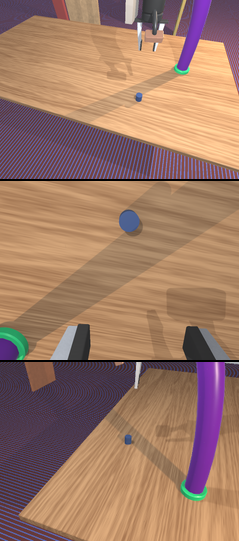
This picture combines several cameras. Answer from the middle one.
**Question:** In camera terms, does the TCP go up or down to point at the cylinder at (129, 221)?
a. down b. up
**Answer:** b.

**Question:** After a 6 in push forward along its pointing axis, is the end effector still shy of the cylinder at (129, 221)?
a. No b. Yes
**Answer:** b.

